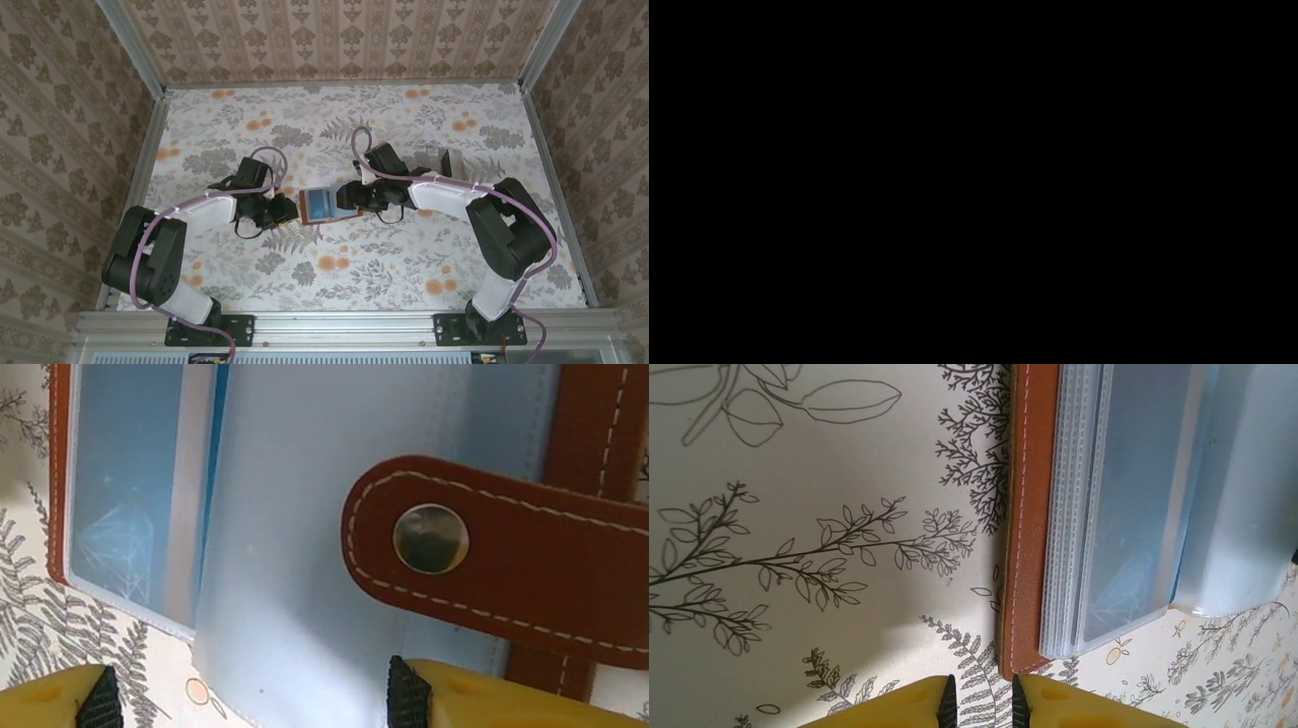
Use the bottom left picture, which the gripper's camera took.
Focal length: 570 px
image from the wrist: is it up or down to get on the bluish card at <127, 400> Move the hand up.
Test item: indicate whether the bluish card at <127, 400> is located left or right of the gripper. For the bluish card at <127, 400>, it's left.
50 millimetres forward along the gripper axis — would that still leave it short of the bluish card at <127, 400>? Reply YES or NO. YES
